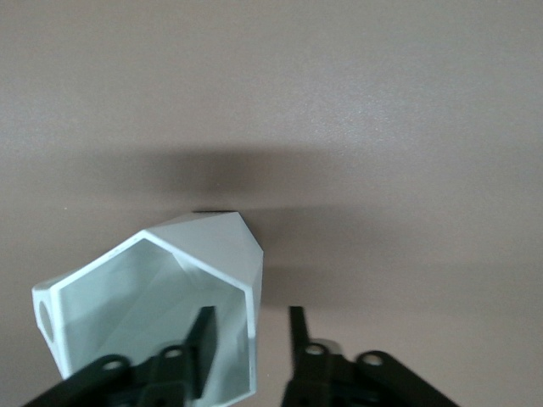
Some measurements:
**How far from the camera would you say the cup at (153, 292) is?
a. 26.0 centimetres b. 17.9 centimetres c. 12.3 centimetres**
b.

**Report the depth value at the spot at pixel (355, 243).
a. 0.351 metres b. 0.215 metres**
b.

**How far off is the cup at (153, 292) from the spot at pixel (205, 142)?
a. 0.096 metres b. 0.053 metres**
a.

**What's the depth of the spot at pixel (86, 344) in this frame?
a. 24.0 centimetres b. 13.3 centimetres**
b.

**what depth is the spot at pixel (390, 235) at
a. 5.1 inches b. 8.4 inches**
b.

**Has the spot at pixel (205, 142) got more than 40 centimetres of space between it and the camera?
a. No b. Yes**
a.

